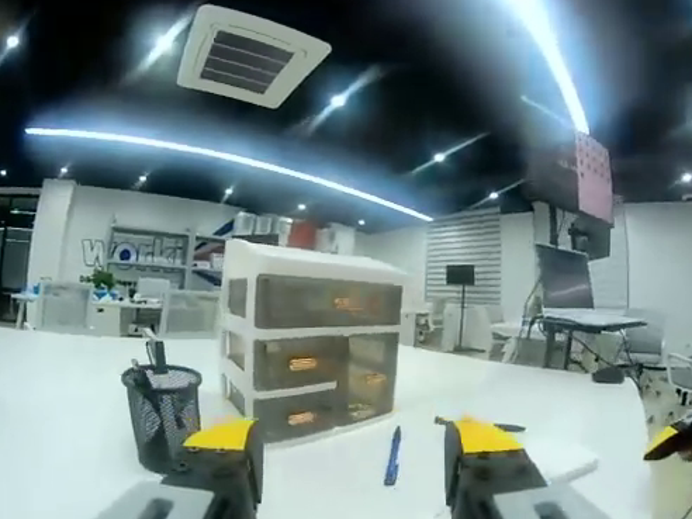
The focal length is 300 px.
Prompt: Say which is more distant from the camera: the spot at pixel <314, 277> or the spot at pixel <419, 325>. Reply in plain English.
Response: The spot at pixel <419, 325>, by depth.

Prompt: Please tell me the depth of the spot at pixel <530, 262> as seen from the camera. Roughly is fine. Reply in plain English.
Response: Somewhere near 422cm.

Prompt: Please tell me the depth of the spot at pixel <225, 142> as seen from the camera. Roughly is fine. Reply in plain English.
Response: The spot at pixel <225, 142> sits about 330cm away.

